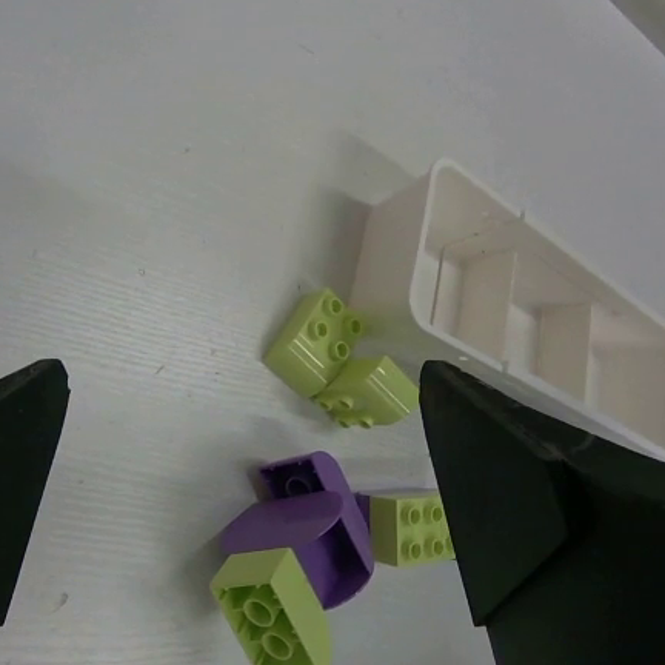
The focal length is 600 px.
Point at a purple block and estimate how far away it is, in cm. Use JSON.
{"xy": [307, 522], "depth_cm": 24.9}
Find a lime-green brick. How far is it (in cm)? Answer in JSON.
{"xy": [262, 590], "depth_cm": 22.9}
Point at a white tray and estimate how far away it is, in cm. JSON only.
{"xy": [467, 284], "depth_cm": 39.6}
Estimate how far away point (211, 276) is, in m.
0.299
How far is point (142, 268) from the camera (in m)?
0.279
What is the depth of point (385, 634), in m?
0.323
